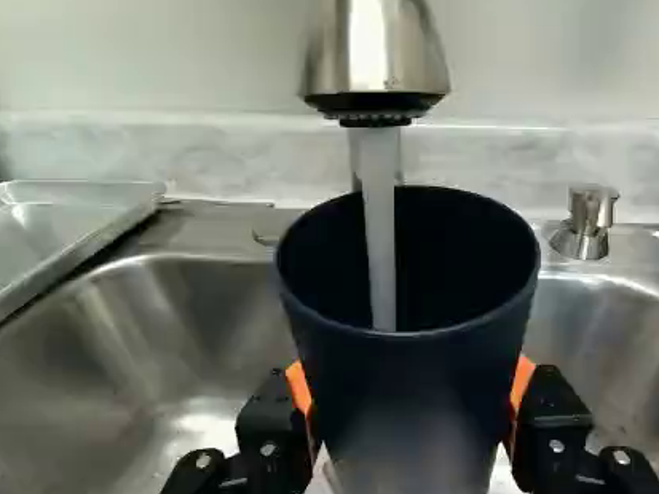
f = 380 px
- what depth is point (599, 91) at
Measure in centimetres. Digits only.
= 35.3
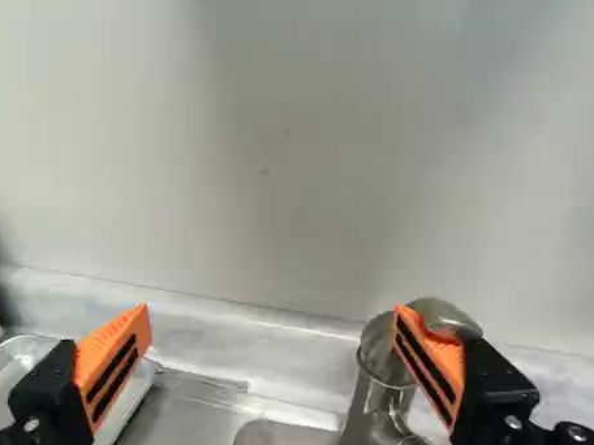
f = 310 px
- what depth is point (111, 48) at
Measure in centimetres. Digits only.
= 26.5
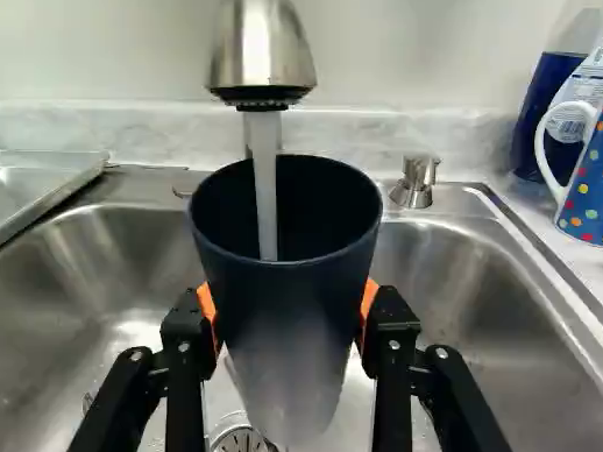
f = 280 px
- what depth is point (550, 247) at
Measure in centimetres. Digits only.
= 29.7
